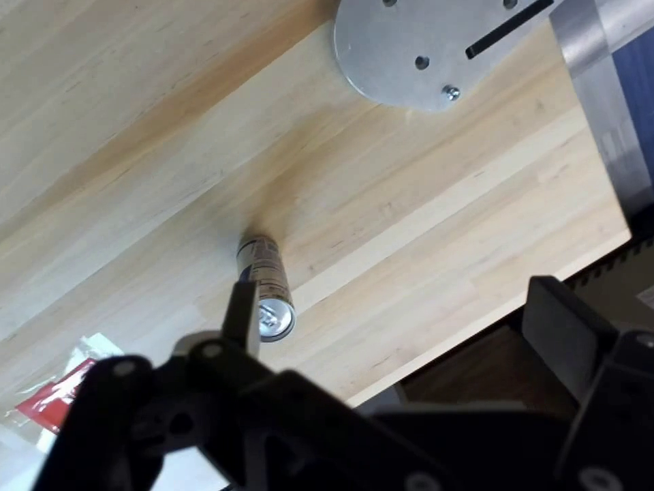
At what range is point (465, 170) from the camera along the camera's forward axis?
591 mm

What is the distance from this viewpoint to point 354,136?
54.4cm

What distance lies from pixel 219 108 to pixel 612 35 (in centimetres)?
123.6

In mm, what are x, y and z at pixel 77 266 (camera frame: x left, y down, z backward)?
(284, 24, -549)

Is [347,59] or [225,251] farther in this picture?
[225,251]

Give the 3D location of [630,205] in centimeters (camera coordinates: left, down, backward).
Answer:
(-93.4, -12.4, -159.4)

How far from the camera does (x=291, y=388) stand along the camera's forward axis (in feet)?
0.305

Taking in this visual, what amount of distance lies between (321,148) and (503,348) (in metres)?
1.207

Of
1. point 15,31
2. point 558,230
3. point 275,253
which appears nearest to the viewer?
point 15,31

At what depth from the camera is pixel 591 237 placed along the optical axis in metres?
0.672

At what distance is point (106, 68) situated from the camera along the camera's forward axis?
1.521 ft

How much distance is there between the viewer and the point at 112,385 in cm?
9.8

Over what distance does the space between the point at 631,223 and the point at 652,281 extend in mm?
257

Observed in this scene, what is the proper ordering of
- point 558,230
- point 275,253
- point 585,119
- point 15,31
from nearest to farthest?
point 15,31 < point 275,253 < point 585,119 < point 558,230

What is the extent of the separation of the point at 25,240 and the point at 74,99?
169 millimetres

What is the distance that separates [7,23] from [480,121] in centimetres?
48.2

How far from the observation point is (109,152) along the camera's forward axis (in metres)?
0.499

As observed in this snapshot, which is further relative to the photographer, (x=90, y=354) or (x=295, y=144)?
(x=90, y=354)

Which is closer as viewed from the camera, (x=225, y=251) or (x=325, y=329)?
(x=225, y=251)

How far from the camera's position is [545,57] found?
21.52 inches

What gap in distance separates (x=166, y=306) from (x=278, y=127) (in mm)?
256

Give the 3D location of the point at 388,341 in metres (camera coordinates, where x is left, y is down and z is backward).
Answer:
(-0.083, 0.132, -0.688)

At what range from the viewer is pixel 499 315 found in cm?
70.3
